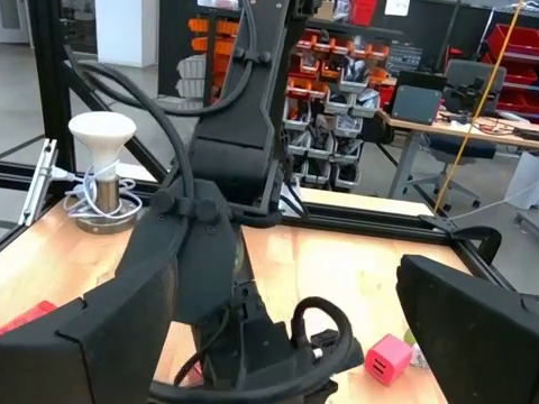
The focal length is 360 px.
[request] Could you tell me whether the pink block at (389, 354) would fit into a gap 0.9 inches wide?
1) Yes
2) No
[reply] 2
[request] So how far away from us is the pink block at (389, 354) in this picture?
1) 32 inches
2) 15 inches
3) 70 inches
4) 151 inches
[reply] 2
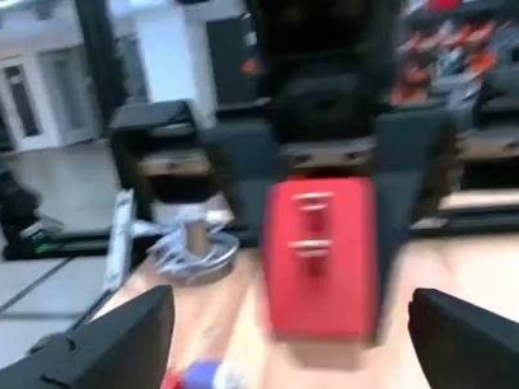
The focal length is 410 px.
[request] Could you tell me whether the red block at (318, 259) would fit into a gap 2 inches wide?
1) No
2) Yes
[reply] 2
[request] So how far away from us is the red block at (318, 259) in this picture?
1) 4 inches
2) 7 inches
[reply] 1
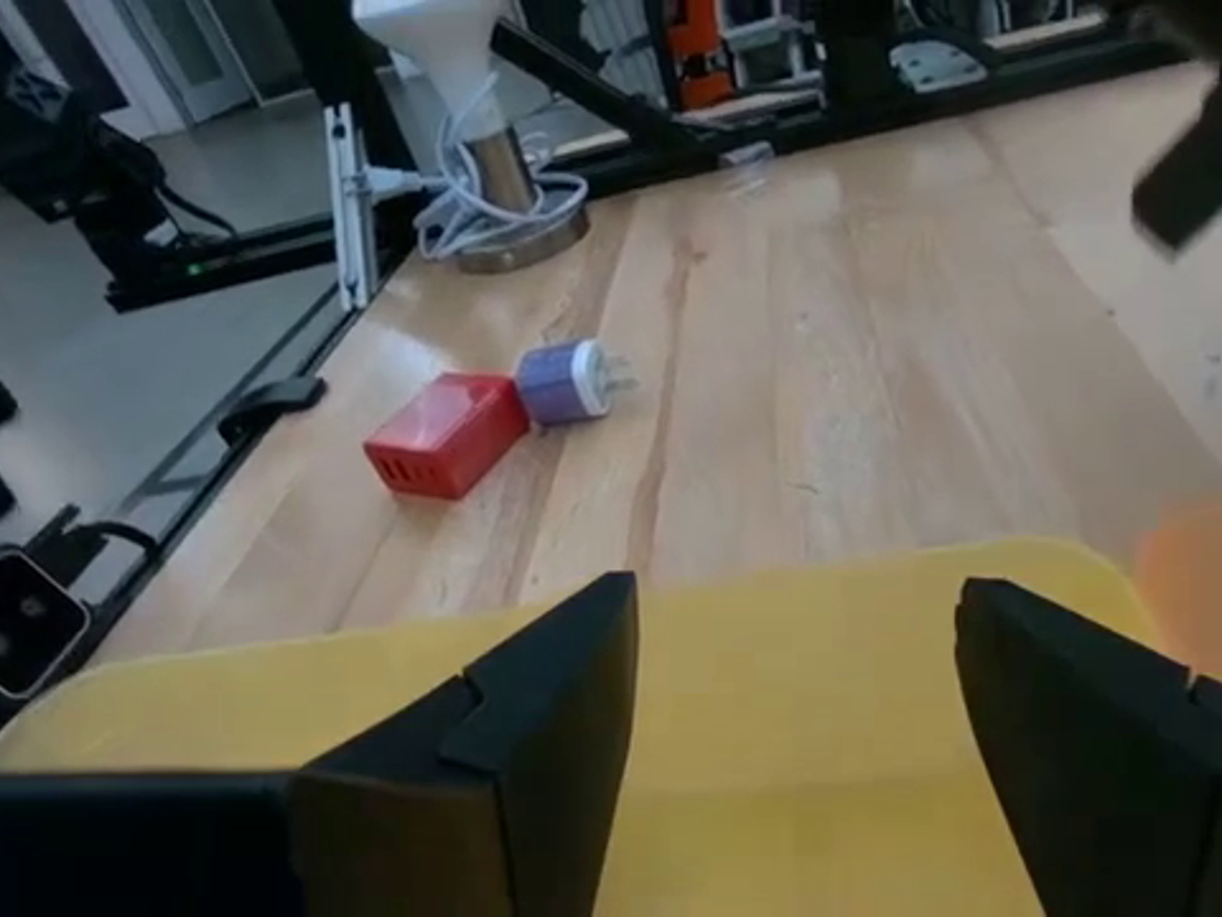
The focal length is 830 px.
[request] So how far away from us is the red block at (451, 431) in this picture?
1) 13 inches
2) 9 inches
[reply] 1
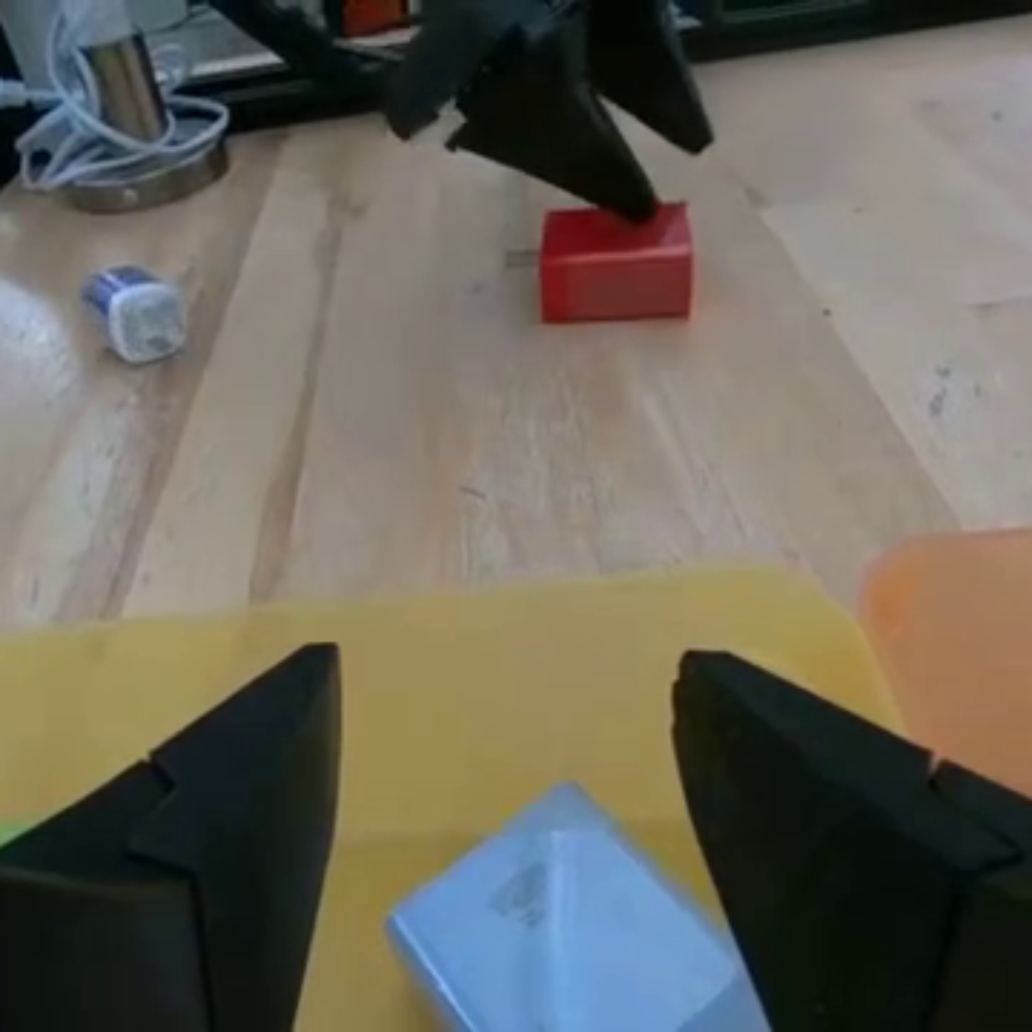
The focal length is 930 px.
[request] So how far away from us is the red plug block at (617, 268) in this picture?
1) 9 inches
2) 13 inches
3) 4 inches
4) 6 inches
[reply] 2
